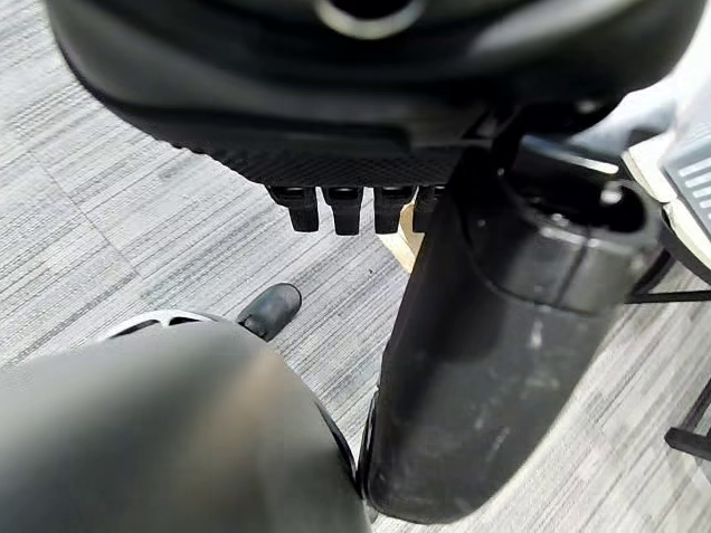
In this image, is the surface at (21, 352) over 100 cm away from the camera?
nope
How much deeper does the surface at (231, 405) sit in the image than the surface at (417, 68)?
5.8 cm
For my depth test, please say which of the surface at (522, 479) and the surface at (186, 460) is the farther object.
the surface at (522, 479)
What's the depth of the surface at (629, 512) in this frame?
71.3 cm
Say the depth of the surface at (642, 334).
77.7 cm
